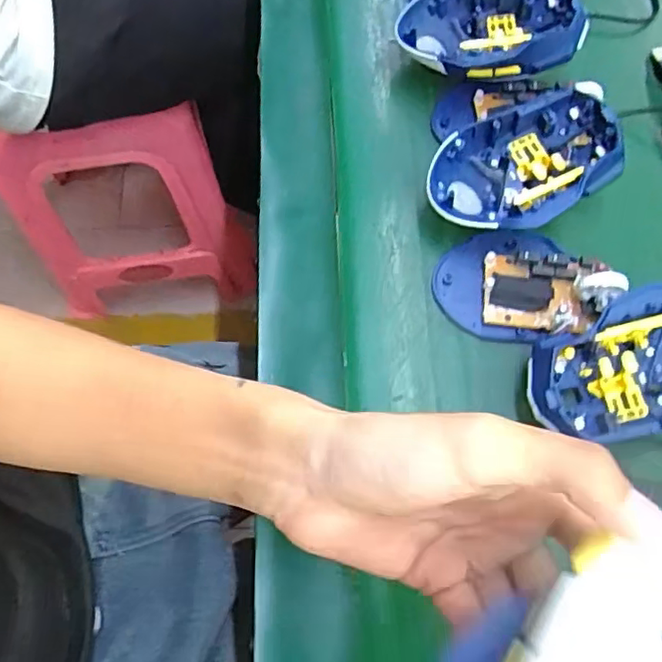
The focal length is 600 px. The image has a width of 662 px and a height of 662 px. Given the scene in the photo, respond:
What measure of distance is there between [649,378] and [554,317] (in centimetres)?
6.1

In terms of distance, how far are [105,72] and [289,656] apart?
60.3 centimetres

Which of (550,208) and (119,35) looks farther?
(119,35)

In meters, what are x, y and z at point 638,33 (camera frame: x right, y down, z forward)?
(0.225, -0.218, 0.442)

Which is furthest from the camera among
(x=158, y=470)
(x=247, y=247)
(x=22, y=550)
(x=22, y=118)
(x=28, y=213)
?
(x=247, y=247)

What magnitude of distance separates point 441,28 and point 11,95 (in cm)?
47.2

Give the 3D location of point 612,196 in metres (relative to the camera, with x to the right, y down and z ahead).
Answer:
(0.202, -0.096, 0.436)

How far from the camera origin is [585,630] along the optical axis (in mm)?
178

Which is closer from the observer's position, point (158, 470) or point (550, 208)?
point (158, 470)

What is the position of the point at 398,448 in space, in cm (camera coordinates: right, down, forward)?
(2.3, 3.9, 20.2)

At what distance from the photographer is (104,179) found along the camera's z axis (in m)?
1.24

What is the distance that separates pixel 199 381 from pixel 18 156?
27.13 inches

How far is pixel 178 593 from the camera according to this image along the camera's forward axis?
405 millimetres

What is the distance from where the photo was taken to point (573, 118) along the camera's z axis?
37.8 centimetres

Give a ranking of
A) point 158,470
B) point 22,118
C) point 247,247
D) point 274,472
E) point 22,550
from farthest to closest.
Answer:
point 247,247
point 22,118
point 22,550
point 158,470
point 274,472

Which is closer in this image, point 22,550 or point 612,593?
point 612,593

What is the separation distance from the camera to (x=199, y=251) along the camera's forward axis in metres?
0.99

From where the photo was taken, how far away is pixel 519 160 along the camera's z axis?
385mm

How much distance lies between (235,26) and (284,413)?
53.1 centimetres

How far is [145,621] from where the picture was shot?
39.3 cm

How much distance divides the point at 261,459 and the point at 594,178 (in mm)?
266

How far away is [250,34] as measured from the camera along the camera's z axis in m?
0.62

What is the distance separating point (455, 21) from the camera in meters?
0.42
